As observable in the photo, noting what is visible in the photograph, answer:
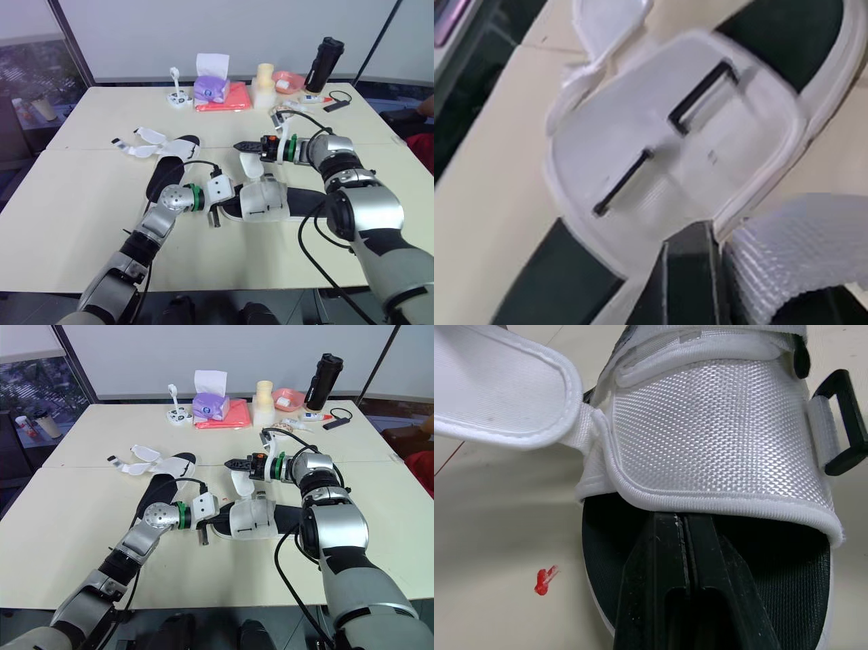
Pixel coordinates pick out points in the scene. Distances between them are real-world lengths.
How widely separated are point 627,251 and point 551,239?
92 mm

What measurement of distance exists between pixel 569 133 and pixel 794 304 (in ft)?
0.67

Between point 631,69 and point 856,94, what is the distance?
10.1 cm

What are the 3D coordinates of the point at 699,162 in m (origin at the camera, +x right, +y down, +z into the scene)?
(0.020, 0.000, 0.239)

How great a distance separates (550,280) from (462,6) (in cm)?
102.7

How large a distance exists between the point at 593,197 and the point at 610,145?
0.02 meters

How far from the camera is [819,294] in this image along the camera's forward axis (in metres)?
0.07

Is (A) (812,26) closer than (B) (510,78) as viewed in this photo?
Yes

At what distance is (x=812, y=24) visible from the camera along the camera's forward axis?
251mm

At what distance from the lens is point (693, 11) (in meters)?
0.40

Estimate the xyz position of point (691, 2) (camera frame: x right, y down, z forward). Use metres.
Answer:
(0.028, -0.108, 0.409)

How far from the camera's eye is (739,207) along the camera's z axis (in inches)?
9.66

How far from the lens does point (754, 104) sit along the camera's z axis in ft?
0.77

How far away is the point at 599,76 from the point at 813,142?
0.12 m

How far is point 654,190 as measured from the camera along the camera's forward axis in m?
0.24

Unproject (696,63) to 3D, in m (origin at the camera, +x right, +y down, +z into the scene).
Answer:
(0.019, -0.041, 0.254)

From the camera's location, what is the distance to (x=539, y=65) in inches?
23.67

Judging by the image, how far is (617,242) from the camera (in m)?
0.24

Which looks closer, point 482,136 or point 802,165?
point 802,165

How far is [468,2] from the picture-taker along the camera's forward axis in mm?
1198
